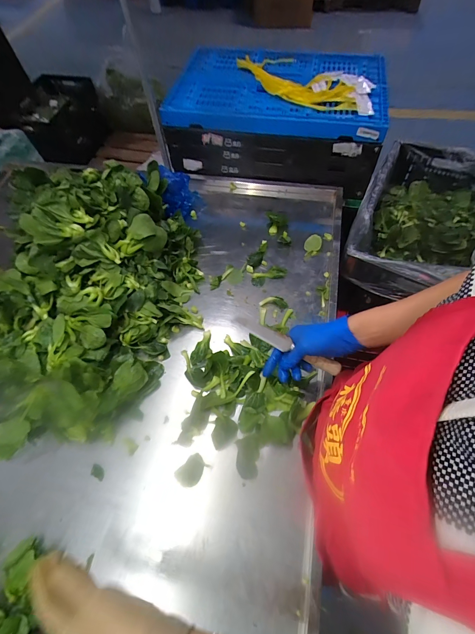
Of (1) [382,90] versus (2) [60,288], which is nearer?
(2) [60,288]

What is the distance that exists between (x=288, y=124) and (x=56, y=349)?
2.410 ft

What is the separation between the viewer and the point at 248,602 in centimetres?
44.1

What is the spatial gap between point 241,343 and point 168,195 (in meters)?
0.434

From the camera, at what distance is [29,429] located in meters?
0.565

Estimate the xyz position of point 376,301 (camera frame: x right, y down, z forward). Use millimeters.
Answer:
(415, -43, 871)

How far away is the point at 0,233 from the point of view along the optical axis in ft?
2.843

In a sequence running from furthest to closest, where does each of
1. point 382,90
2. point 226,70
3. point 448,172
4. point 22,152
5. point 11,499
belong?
point 22,152 → point 448,172 → point 226,70 → point 382,90 → point 11,499

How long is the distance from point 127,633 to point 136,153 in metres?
2.275

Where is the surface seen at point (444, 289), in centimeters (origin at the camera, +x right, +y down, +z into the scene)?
(28.7, -3.6, 40.1)

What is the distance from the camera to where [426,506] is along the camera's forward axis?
0.536 ft

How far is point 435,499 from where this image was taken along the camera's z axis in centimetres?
16.7

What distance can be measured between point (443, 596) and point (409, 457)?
0.070 m

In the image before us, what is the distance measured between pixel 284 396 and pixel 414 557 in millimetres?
425

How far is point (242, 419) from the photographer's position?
56.4 cm

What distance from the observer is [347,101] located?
75.5cm

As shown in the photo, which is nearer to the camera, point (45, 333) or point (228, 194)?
point (45, 333)

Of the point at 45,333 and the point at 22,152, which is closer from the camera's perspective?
the point at 45,333

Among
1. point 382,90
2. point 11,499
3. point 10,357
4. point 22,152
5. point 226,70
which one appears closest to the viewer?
point 11,499

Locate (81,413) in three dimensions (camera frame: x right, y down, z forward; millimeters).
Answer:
(-278, 175, 532)

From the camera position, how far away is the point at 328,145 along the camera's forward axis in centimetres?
77.4

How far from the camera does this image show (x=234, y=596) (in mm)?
446

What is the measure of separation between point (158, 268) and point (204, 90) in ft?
1.679
